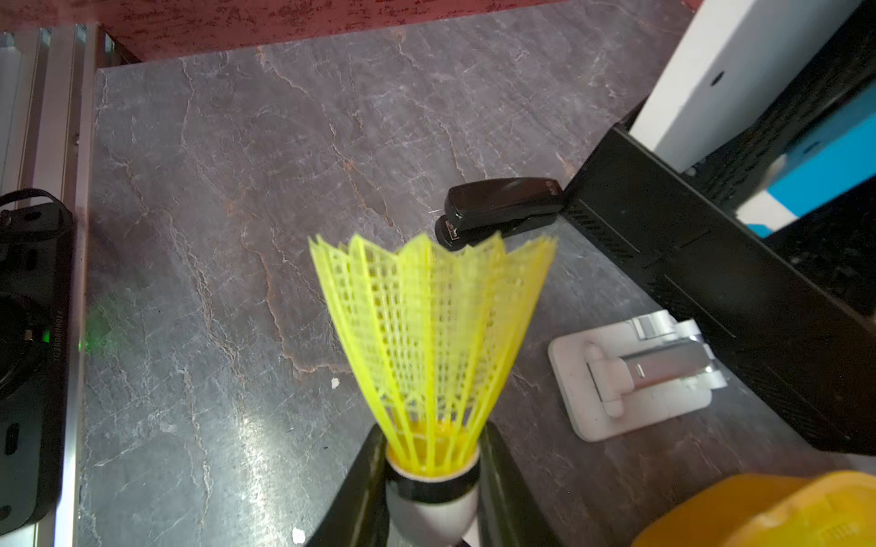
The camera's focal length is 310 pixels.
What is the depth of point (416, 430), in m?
0.075
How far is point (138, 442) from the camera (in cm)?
18.9
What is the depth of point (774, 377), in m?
0.215
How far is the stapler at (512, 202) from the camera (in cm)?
24.8
